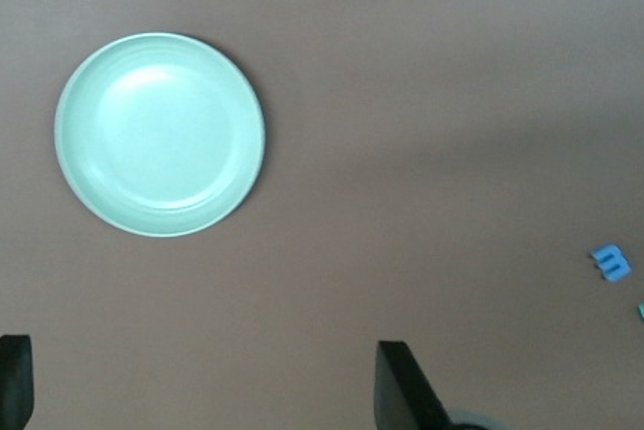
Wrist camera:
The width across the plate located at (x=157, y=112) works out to 0.202 metres.
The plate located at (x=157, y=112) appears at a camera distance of 0.576 metres.
